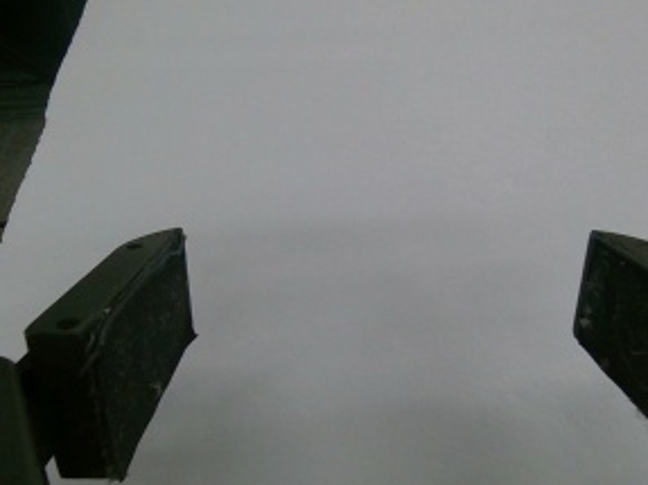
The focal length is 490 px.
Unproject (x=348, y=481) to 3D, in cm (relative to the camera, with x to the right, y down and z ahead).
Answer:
(0.6, 6.1, 12.3)

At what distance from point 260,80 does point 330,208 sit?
3.43 inches

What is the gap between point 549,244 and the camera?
169mm

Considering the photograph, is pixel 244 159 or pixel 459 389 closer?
pixel 459 389

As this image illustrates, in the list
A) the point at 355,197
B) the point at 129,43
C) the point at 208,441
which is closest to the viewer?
the point at 208,441

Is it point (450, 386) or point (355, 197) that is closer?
point (450, 386)

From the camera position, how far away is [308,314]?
0.154 meters

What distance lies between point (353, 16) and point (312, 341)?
0.635 ft

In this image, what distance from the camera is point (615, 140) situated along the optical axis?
202mm

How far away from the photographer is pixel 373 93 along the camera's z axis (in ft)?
0.734

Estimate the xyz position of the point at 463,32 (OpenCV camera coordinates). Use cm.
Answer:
(7.4, -11.0, 25.6)

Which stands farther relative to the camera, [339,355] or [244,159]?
[244,159]

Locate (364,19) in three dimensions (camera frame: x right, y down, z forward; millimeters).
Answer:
(22, -121, 265)

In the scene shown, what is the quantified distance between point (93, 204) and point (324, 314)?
98 millimetres

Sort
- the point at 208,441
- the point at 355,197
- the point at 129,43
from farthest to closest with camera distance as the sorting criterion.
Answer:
the point at 129,43
the point at 355,197
the point at 208,441

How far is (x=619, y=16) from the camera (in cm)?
26.6

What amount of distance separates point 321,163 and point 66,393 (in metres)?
0.143

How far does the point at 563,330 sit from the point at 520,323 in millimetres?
13

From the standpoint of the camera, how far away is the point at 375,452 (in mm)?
128

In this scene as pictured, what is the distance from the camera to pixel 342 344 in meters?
0.147

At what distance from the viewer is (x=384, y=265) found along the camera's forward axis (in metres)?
0.165

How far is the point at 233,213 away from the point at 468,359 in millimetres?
96

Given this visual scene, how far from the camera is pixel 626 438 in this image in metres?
0.128
